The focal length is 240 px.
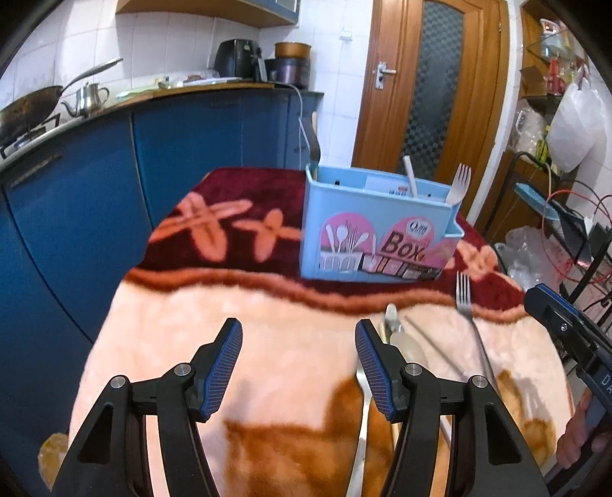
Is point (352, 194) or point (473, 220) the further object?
point (473, 220)

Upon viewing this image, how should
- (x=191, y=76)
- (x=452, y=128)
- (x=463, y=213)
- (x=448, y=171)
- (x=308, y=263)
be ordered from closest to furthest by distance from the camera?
(x=308, y=263), (x=191, y=76), (x=452, y=128), (x=448, y=171), (x=463, y=213)

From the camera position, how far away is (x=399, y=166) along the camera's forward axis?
50.32 inches

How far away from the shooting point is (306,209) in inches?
8.74

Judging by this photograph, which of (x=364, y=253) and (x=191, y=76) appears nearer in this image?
(x=364, y=253)

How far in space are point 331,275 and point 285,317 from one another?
7.2 cm

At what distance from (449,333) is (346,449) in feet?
0.516

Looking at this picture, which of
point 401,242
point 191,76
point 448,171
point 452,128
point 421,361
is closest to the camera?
point 421,361

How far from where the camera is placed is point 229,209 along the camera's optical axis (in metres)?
0.343

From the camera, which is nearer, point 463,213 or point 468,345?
point 468,345

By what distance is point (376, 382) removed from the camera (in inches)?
3.17

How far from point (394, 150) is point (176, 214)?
1.322m

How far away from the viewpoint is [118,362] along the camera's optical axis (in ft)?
0.489

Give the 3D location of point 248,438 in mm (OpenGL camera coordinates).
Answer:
(-36, -123, -128)

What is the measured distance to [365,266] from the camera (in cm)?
24.1

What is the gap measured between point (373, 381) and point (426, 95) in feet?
4.865

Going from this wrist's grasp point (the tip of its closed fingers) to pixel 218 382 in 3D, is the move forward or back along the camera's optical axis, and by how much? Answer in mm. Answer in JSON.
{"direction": "back", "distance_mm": 52}

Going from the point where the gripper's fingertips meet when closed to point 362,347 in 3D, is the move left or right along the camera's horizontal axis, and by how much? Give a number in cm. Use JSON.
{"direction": "right", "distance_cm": 3.0}

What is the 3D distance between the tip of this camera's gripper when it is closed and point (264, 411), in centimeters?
7.9

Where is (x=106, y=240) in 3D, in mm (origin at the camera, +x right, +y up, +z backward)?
(-529, 58, -481)

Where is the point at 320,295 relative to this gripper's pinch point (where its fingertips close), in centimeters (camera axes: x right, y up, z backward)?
(2.0, 0.1, -10.4)

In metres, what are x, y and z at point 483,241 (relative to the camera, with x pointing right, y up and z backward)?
(0.357, 0.040, -0.360)

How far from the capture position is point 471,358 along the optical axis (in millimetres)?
180

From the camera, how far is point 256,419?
5.50 inches

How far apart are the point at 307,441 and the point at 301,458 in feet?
0.046

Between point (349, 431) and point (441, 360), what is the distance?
0.370 ft

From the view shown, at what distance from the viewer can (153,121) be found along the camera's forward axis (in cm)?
46.5
